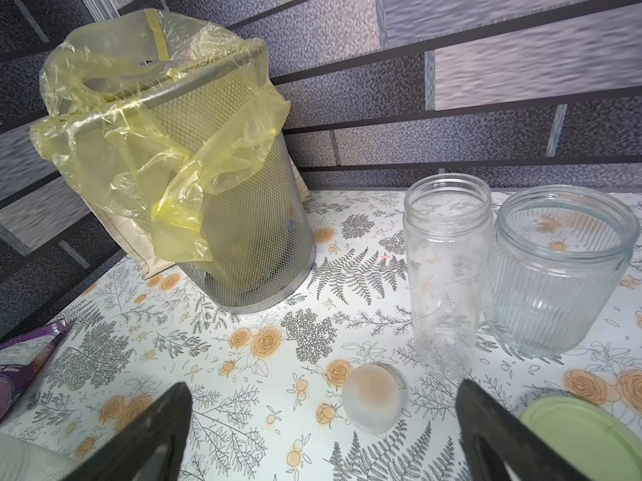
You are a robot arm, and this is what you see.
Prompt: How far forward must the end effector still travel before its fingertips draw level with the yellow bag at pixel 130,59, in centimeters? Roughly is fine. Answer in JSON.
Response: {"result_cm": 33}

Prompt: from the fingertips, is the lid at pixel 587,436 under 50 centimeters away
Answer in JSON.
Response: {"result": true}

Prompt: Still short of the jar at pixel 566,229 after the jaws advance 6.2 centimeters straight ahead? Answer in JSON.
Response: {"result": true}

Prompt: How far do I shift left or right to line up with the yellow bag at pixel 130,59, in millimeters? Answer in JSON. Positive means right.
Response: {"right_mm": -242}

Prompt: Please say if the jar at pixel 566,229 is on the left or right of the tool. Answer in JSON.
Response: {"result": "right"}

